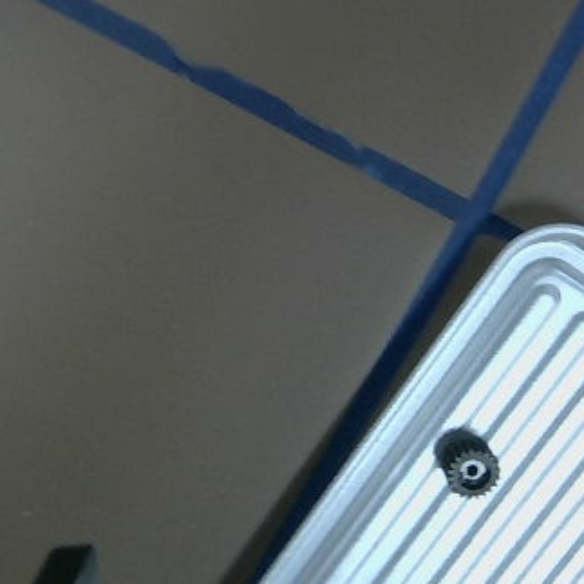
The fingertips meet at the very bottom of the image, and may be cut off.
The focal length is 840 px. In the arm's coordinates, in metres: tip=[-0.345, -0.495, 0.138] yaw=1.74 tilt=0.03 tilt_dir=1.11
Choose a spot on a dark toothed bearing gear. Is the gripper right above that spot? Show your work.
Dark toothed bearing gear: at (469, 465)
Spot straight below the gripper: (307, 346)
Gap right in the picture: about 0.065 m
Gap up in the picture: about -0.051 m
Picture right, in the arm's axes = (cos(yaw), sin(yaw)) = (cos(1.74), sin(1.74)) = (-0.168, 0.986)
Picture up, in the arm's axes = (-sin(yaw), cos(yaw)) = (-0.986, -0.168)
Move = gap right * picture right + gap up * picture up = 0.065 * (-0.168, 0.986) + (-0.051) * (-0.986, -0.168) = (0.039, 0.073) m
New position = tip + move = (-0.345, -0.495) + (0.039, 0.073) = (-0.306, -0.422) m
Length of the move = sqrt(0.039^2 + 0.073^2) = 0.083 m
Lined up (within 0.02 m)? 0.083 >= 0.02, so no
